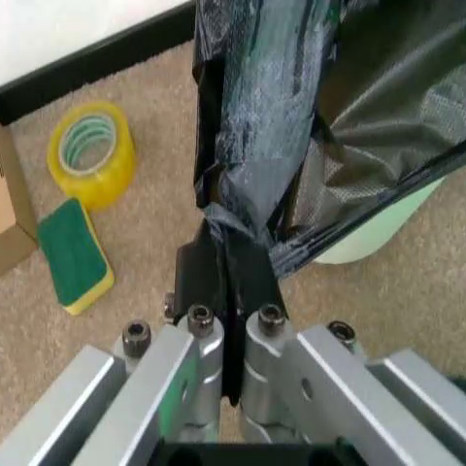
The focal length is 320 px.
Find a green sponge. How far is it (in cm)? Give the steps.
Pixel: (81, 271)
Edge pixels: (49, 267), (99, 245)
Size in the image = sqrt((99 - 49)^2 + (267 - 245)^2) = 55 px
Actual size ≈ 6.8 cm
Depth = focal length * actual size / size in the image = 320 * 6.8 / 55 = 39.6 cm
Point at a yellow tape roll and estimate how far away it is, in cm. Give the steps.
Pixel: (96, 121)
Edge pixels: (48, 168), (133, 145)
Size in the image = sqrt((133 - 48)^2 + (168 - 145)^2) = 88 px
Actual size ≈ 12.2 cm
Depth = focal length * actual size / size in the image = 320 * 12.2 / 88 = 44.4 cm
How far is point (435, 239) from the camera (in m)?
0.379
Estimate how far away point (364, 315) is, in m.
0.356
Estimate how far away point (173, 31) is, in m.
0.526
